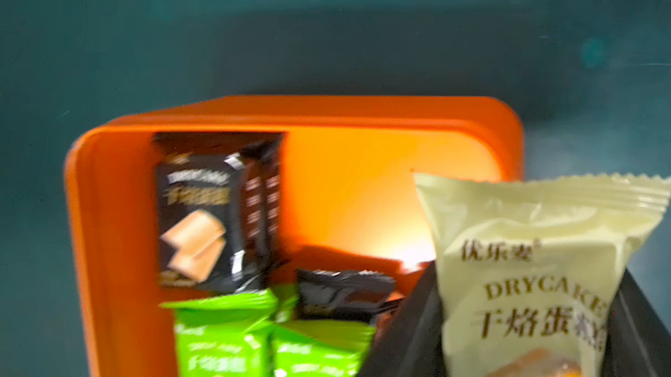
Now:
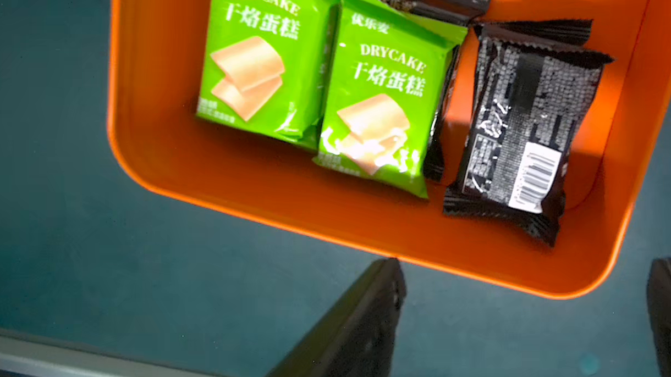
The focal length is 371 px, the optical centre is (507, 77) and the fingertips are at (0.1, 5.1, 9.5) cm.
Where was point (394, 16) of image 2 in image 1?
[312, 339]
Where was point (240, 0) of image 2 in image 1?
[198, 352]
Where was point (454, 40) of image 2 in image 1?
[361, 346]
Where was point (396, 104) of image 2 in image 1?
out of view
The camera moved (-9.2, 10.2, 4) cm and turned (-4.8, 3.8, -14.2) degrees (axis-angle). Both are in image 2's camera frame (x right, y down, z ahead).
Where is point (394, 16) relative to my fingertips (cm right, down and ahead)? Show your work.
Same point in image 1: (312, 339)
Lens distortion: small, but non-square pixels can throw off triangulation
Estimated depth ≈ 15.1 cm
Right of the camera ≈ -4.6 cm
Down from the camera ≈ -2.3 cm
Offset = (right, down, depth) − fingertips = (-4.6, -2.3, 15.1) − (0.1, 5.1, 9.5) = (-4.7, -7.4, 5.6) cm
Would closing now pinch that exact spot? no
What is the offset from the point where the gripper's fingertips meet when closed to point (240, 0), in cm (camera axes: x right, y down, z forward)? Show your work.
Same point in image 1: (198, 352)
Lens distortion: small, but non-square pixels can throw off triangulation
Estimated depth ≈ 14.9 cm
Right of the camera ≈ -10.8 cm
Down from the camera ≈ -2.9 cm
Offset = (right, down, depth) − fingertips = (-10.8, -2.9, 14.9) − (0.1, 5.1, 9.5) = (-10.9, -8.0, 5.4) cm
Would closing now pinch that exact spot? no
